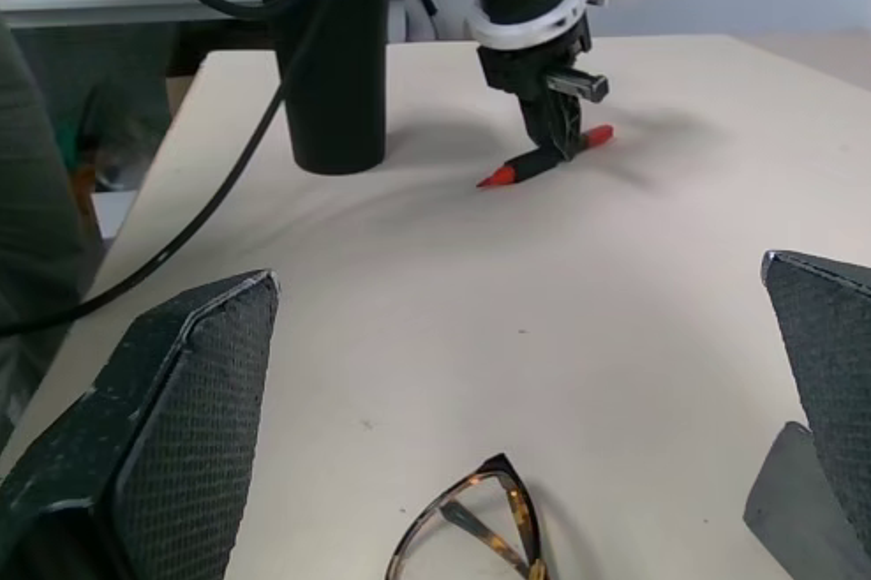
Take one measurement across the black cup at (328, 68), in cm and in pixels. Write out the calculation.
Physical size ~ 6.2 cm
Edges: (279, 67), (385, 70)
Apparent size = sqrt((385 - 279)**2 + (70 - 67)**2) = 106 px
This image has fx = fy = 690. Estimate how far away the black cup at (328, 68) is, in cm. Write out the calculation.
Depth = focal length * physical size / apparent size = 690 * 6.2 / 106 = 40.4 cm
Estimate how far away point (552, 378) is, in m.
0.255
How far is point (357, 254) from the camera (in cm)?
34.0
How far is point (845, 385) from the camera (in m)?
0.081
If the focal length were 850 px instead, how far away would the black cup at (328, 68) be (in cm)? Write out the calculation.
Depth = focal length * physical size / apparent size = 850 * 6.2 / 106 = 49.7 cm
